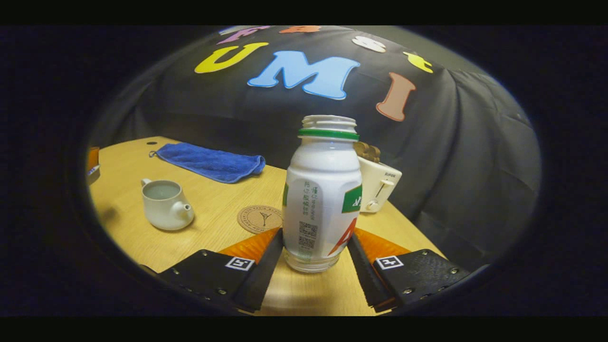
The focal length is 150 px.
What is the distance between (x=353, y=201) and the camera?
9.7 cm

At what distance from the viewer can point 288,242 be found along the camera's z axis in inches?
4.73

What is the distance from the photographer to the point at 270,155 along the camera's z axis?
0.522 m

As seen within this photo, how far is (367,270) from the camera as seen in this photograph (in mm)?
68

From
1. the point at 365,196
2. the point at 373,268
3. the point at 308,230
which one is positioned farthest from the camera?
the point at 365,196

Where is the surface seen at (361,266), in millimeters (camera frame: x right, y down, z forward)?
(42, 70, 81)

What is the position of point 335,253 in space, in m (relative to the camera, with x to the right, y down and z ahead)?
(0.029, 0.074, 0.115)

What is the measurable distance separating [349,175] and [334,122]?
0.041 m

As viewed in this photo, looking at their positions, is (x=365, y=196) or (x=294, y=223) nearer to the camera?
(x=294, y=223)

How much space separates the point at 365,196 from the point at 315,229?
0.281m

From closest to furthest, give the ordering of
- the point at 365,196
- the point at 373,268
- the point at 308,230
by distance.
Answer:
the point at 373,268 < the point at 308,230 < the point at 365,196

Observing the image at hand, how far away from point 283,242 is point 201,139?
622 millimetres

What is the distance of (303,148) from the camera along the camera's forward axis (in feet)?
0.313

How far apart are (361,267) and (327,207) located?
2.39 inches

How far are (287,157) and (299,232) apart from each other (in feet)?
1.483

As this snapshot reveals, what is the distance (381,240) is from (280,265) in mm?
135

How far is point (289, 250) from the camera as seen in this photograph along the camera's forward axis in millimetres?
123

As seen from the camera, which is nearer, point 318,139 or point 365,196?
point 318,139

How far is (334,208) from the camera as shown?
92 mm

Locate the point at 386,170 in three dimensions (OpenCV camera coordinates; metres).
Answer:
(0.201, -0.034, 0.309)

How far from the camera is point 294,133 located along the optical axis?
0.484m

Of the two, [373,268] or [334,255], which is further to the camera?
[334,255]

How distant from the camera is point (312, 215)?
3.78 inches
